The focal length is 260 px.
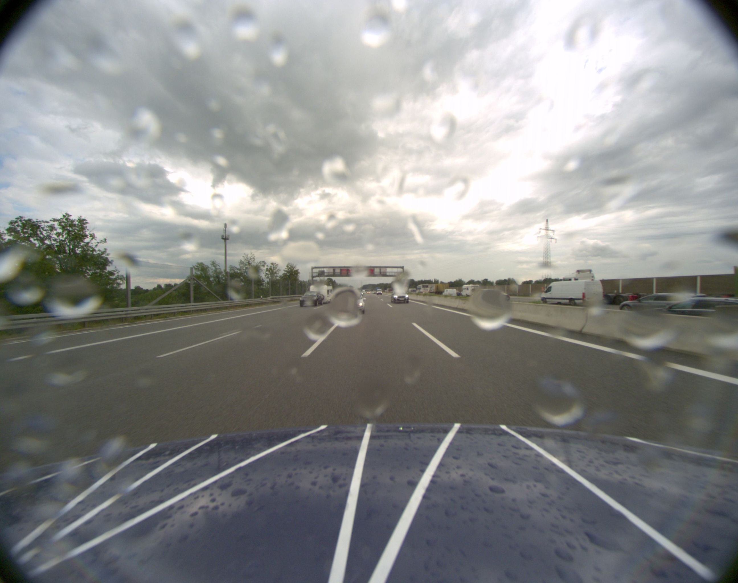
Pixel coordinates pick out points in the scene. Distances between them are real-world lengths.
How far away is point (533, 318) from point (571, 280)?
2185 cm

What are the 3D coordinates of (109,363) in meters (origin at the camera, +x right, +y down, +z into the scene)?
(-6.69, 1.78, 6.65)

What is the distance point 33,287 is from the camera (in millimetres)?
22170

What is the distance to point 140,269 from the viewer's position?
57.7 ft

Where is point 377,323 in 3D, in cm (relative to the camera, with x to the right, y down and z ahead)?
(36, 146, 1288)

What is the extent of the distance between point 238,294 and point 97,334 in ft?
149

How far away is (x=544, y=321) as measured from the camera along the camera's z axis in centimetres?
1015

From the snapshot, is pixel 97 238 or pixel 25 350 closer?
pixel 25 350

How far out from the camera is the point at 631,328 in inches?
268

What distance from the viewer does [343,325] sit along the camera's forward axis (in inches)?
493

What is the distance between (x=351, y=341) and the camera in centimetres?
861

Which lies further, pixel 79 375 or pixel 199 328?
pixel 199 328

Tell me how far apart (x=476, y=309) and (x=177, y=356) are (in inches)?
610

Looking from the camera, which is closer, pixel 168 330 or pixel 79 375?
pixel 79 375

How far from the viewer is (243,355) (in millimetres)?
7069

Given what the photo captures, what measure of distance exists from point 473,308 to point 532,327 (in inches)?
271

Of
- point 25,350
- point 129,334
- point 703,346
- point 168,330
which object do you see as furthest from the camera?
point 168,330

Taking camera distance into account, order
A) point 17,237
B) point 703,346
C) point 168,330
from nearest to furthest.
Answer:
1. point 703,346
2. point 168,330
3. point 17,237

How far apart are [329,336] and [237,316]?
40.6 ft

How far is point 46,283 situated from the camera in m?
23.7

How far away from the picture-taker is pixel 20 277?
21468 mm

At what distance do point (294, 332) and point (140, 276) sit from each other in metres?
14.6

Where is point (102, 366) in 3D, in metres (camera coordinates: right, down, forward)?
(-6.58, 1.76, 6.36)
